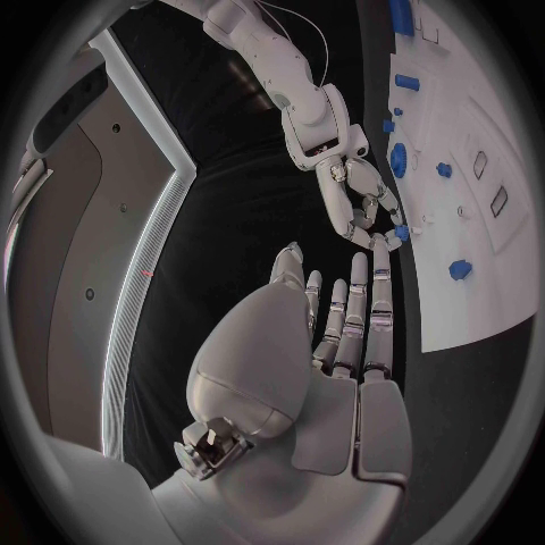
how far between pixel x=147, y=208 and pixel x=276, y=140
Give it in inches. 47.3
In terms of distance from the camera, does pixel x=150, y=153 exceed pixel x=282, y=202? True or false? true
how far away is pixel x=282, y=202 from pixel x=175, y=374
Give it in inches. 40.0
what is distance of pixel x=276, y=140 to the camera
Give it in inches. 42.8
